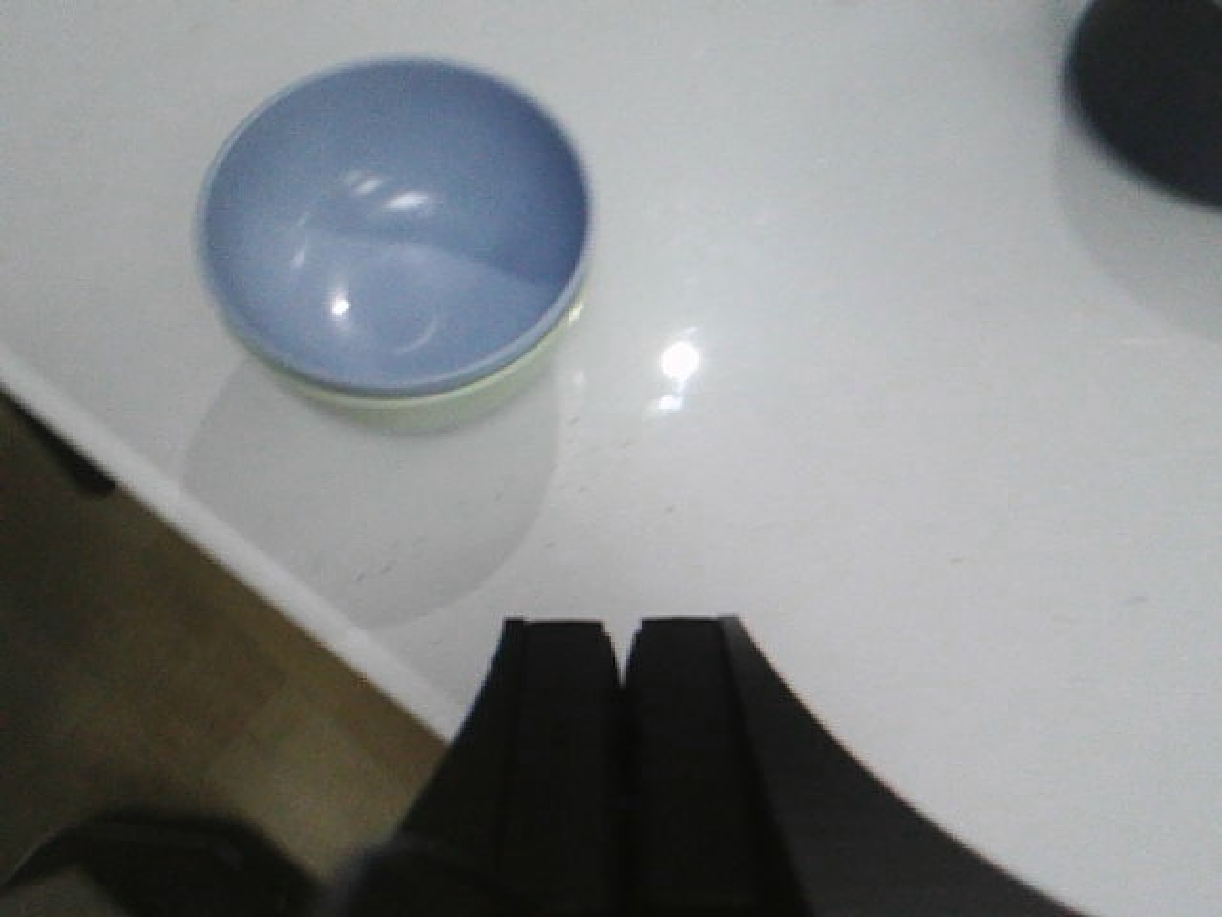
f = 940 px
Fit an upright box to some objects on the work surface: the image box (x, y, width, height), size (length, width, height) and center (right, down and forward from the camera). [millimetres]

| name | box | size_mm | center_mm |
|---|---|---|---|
| blue bowl | [199, 59, 391, 340] | [136, 128, 76] | [-77, -69, 356] |

